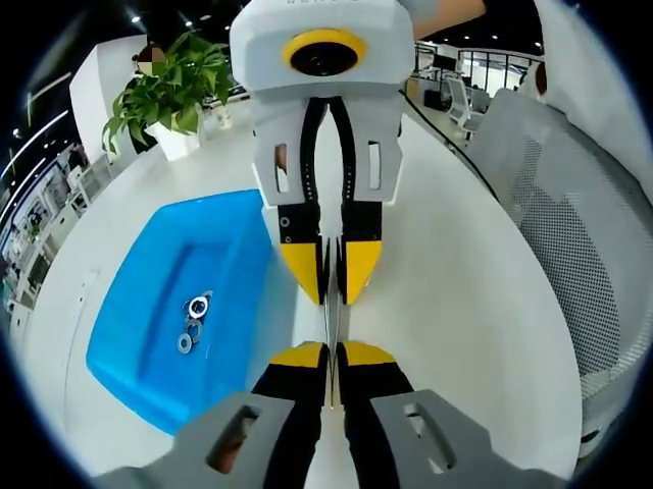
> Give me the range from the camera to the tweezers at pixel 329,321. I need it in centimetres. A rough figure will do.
13 centimeters
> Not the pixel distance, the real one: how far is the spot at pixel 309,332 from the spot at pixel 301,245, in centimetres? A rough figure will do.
6 centimeters
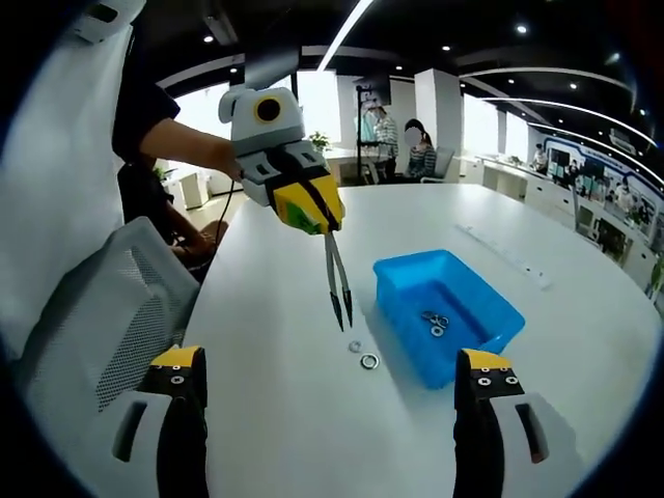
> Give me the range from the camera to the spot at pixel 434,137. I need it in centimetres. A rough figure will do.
344 centimeters
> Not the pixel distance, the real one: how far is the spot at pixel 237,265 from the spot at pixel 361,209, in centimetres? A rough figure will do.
38 centimeters
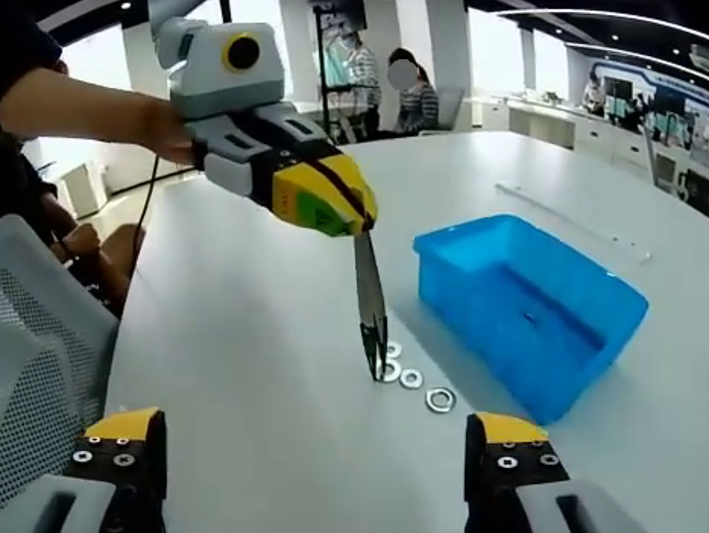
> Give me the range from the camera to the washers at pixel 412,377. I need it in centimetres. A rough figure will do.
20 centimeters
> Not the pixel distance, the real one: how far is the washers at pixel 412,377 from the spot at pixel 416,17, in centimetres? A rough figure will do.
466 centimeters
